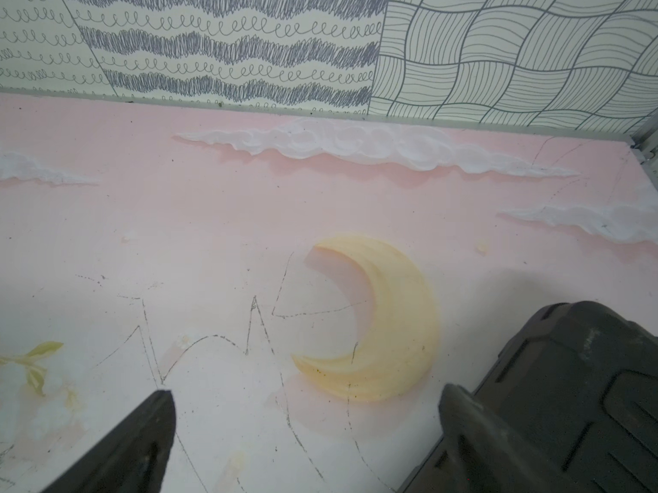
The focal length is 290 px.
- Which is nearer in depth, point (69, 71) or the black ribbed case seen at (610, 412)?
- the black ribbed case seen at (610, 412)
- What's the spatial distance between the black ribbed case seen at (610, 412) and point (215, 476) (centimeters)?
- around 25.2 cm
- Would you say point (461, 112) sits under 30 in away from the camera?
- yes
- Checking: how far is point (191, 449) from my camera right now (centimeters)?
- around 21.5 cm
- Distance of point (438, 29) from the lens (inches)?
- around 13.8 in
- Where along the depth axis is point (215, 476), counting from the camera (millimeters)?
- around 208 mm
